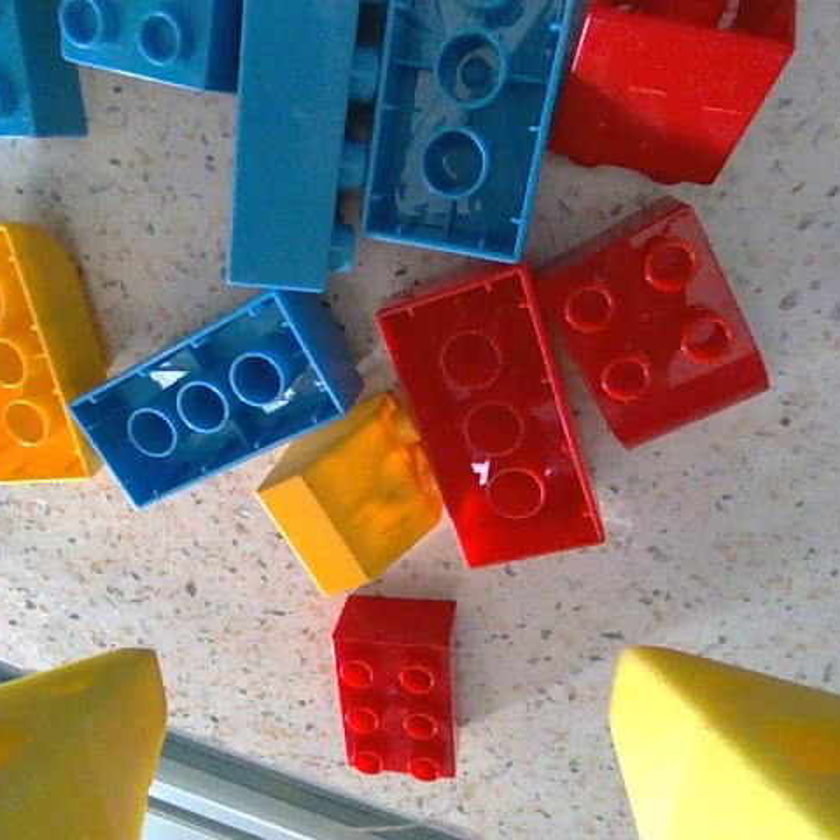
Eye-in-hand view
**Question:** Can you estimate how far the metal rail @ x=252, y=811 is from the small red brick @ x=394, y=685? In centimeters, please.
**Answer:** Roughly 11.3 cm in a straight line.

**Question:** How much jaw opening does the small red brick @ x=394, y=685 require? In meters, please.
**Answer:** 0.031 m, roughly.

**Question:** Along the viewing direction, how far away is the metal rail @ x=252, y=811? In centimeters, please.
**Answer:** I'd estimate 25.3 cm.

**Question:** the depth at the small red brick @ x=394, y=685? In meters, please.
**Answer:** The camera is 0.184 m from the small red brick @ x=394, y=685.

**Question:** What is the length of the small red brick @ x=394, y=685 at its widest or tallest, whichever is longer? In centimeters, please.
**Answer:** Maybe 5.1 cm.

